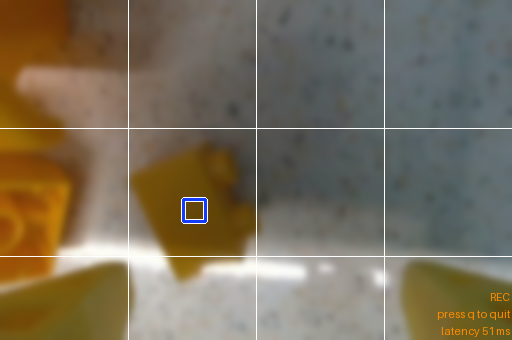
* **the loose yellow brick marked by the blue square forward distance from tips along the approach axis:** 0.7 cm
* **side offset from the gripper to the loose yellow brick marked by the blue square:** 1.8 cm left
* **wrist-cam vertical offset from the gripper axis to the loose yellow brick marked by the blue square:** 1.6 cm up
